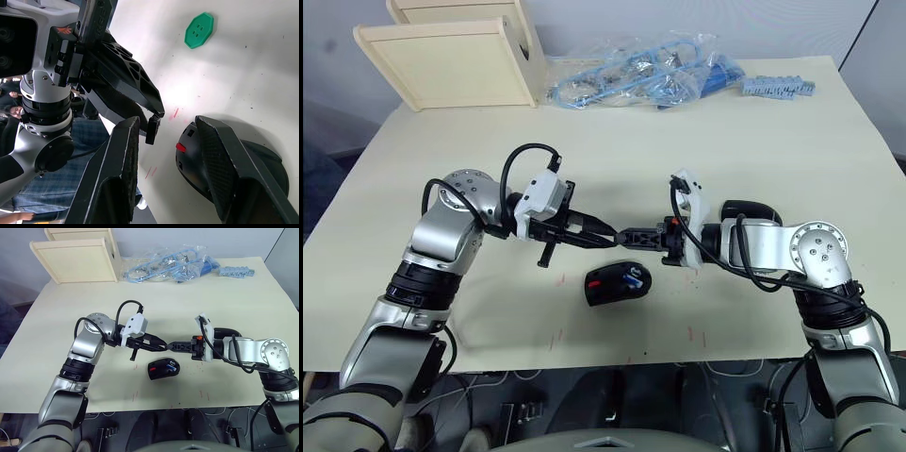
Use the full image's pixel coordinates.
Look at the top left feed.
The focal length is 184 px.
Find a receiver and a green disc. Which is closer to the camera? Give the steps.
Receiver: at (152, 130), depth ≈ 10.5 cm
Green disc: at (199, 30), depth ≈ 23.6 cm
Depths: 10.5 < 23.6
Closer to the camera: receiver
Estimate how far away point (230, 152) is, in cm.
6.3
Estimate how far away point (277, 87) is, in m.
0.15
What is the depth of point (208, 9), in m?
0.24
